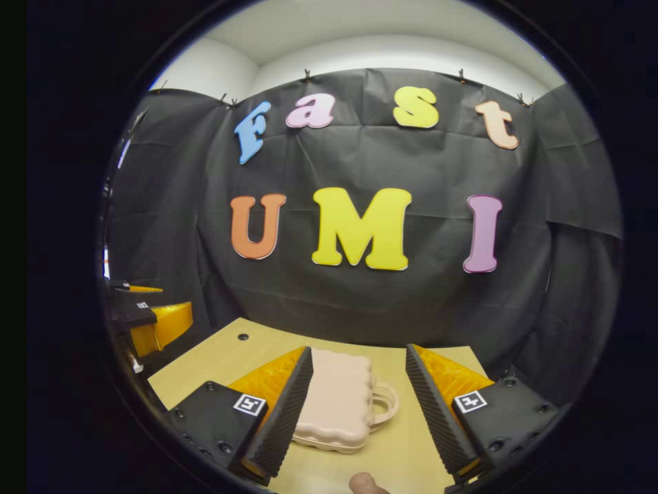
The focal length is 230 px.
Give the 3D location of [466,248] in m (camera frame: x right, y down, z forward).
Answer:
(0.458, 0.002, 0.630)

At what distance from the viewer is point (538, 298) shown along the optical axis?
1.826 feet

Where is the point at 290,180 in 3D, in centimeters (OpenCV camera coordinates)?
(-16.6, -31.1, 86.8)

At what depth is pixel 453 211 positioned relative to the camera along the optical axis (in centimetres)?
64.1

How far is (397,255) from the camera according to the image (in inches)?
28.18

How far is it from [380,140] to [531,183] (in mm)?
637

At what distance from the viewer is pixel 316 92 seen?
78.4 centimetres

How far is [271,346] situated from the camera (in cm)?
80.8

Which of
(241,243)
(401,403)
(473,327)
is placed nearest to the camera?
(401,403)

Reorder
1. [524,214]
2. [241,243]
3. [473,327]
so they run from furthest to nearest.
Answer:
1. [241,243]
2. [473,327]
3. [524,214]

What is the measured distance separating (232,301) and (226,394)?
1.151 meters

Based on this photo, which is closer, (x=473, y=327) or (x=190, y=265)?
(x=473, y=327)

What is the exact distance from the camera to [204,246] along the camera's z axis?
1138 millimetres

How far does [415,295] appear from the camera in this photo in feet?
2.313

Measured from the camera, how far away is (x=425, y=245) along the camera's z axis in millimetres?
682

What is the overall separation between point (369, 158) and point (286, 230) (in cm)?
46.0

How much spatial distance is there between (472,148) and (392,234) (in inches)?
19.49

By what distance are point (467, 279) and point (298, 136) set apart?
94.1cm

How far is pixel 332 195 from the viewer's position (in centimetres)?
78.3

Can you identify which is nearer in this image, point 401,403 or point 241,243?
point 401,403

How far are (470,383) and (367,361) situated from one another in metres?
0.517

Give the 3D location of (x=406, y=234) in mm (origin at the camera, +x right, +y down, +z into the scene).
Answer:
(259, -48, 703)

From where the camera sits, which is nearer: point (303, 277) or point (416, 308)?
point (416, 308)
